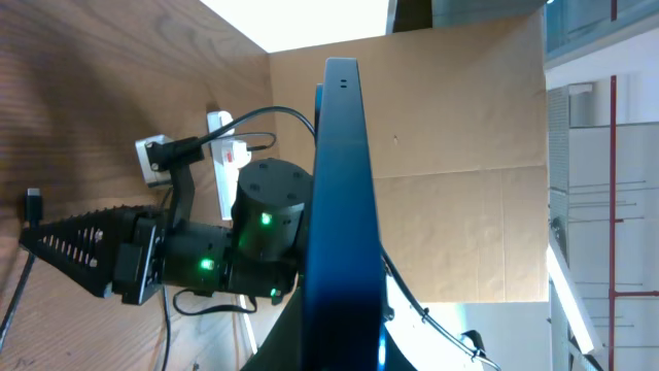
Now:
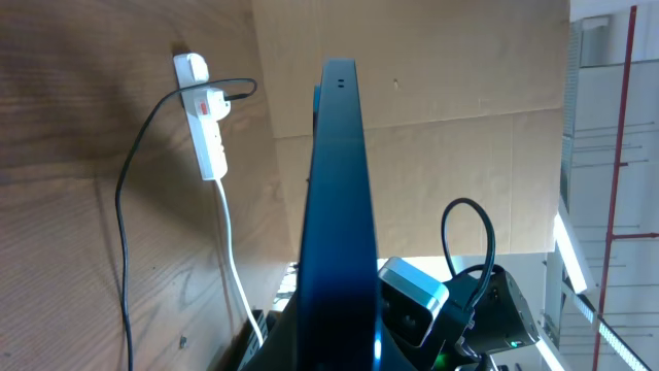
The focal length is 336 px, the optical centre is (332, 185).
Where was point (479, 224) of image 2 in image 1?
[474, 271]
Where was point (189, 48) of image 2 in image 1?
[220, 107]
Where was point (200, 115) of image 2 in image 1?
[225, 163]
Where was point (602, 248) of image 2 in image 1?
[606, 306]
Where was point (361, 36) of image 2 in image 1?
[365, 98]
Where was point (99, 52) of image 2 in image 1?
[154, 110]
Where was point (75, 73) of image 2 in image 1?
[137, 127]
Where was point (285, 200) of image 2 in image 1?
hidden
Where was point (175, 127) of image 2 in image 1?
[204, 172]
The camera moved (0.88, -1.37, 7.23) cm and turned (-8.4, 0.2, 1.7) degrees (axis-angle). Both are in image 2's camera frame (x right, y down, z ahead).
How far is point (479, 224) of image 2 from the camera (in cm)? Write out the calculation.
In image 1: (474, 271)
Lens distortion: small
Corrected for the turn = (474, 271) rotated by (8.4, -0.2, -1.7) degrees = (471, 216)
Disparity in x = 471 - 479 = -8 px, too small to triangulate
Depth: about 94.5 cm
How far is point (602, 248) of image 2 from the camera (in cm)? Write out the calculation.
In image 1: (606, 306)
Lens distortion: small
Corrected for the turn = (606, 306) rotated by (8.4, -0.2, -1.7) degrees = (596, 245)
Disparity in x = 596 - 602 = -6 px, too small to triangulate
Depth: about 284.2 cm
